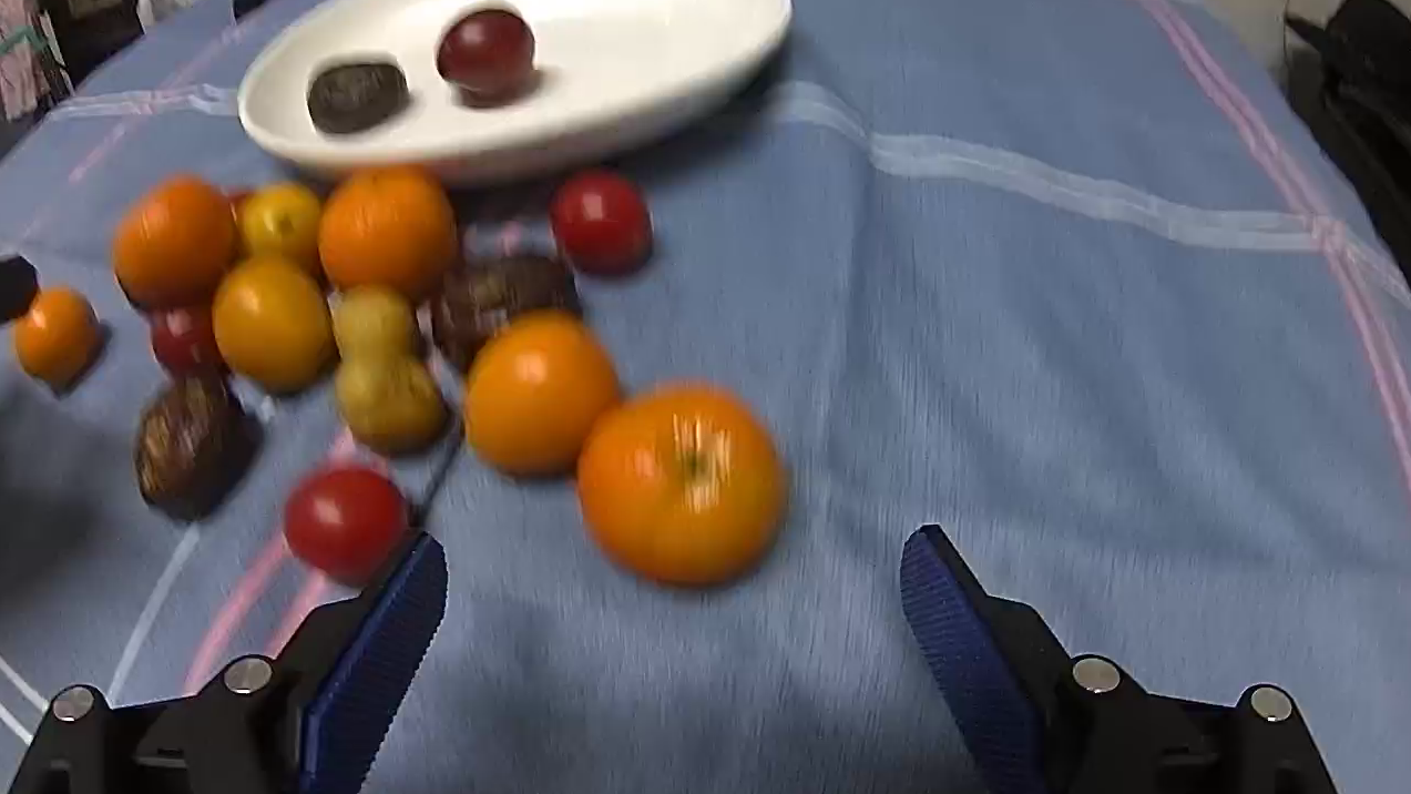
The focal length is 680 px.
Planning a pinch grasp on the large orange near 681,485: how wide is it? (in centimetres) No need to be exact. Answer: ~4cm
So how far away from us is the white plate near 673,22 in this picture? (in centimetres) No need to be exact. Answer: ~31cm
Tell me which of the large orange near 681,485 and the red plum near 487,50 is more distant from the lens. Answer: The red plum
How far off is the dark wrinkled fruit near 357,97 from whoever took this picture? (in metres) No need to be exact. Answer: ~0.25m
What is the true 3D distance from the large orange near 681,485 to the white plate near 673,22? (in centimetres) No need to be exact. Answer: ~27cm
